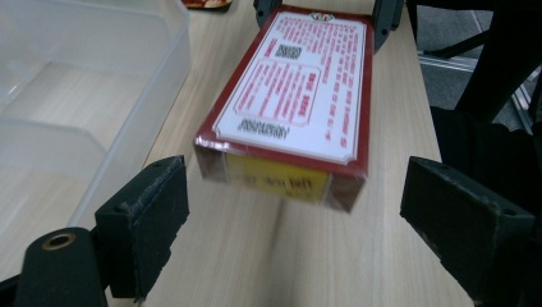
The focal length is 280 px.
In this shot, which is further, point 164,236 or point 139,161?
point 139,161

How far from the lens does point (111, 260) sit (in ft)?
0.209

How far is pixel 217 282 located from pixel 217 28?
24.3 cm

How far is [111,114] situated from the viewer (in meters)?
0.217

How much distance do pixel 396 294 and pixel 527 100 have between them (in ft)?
5.242

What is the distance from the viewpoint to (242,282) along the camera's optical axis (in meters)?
0.161

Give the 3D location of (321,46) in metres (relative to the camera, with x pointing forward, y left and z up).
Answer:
(0.139, -0.025, 0.054)

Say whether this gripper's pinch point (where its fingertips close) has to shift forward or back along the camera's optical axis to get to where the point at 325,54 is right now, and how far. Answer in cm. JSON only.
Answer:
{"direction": "forward", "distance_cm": 2.2}

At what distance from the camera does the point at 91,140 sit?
0.137 metres

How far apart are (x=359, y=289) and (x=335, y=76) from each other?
0.123 metres

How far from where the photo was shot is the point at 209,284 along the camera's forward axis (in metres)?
0.159

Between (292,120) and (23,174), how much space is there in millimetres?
192

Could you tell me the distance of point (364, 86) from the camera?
0.122 meters

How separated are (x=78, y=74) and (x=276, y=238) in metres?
0.217

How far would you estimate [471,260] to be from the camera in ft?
0.224

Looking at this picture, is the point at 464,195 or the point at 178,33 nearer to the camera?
the point at 464,195

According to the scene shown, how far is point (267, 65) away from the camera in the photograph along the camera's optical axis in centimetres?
12.9

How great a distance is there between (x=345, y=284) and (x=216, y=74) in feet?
0.645

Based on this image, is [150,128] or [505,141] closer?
[150,128]

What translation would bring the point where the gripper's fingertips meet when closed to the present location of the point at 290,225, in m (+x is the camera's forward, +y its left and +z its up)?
(0.067, -0.003, -0.039)

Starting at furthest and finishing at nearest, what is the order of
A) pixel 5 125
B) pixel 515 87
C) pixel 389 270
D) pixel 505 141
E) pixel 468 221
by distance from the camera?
pixel 515 87 > pixel 505 141 > pixel 389 270 > pixel 5 125 > pixel 468 221

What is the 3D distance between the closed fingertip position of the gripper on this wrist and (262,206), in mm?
79

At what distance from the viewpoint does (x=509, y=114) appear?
3.991 feet

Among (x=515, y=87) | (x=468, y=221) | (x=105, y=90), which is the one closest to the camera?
(x=468, y=221)

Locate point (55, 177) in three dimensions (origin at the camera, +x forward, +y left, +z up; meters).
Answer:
(0.185, 0.145, -0.016)

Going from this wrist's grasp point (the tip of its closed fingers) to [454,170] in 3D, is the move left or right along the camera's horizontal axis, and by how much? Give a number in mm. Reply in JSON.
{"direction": "right", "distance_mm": 44}

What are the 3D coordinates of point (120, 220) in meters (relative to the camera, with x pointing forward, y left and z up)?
(0.061, 0.033, -0.015)
